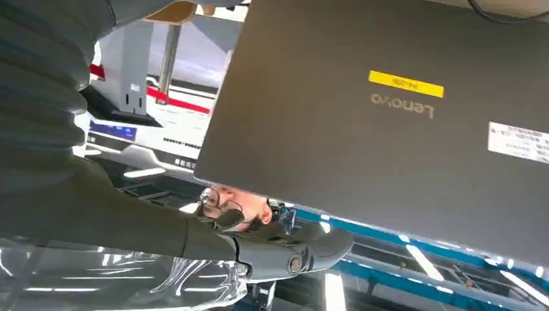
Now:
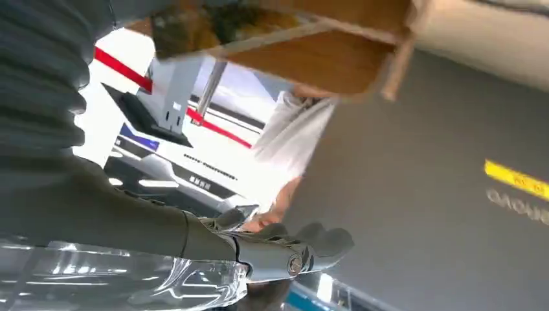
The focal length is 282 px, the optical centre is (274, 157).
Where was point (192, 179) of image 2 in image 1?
[177, 161]
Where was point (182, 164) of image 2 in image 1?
[163, 148]
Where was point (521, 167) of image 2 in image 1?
[399, 70]
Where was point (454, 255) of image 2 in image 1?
[346, 152]
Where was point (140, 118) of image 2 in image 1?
[98, 106]
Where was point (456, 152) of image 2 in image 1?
[344, 68]
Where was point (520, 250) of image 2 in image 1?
[397, 138]
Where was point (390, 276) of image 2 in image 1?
[294, 179]
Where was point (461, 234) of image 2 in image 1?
[351, 134]
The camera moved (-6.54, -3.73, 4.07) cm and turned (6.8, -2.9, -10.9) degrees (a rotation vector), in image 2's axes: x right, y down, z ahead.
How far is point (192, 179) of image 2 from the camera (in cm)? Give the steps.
Same point in image 1: (177, 161)
Lens distortion: small
Corrected for the turn = (177, 161) rotated by (-6.8, 2.9, 10.9) degrees = (190, 177)
Parallax in x = 190 − 192 = -2 px, too small to triangulate
Depth by eye ≈ 782.5 cm
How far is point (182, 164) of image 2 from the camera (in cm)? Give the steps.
Same point in image 1: (163, 148)
Lens distortion: small
Corrected for the turn = (163, 148) rotated by (-6.8, 2.9, 10.9) degrees = (180, 162)
Parallax in x = 180 − 182 = -2 px, too small to triangulate
Depth by eye ≈ 783.6 cm
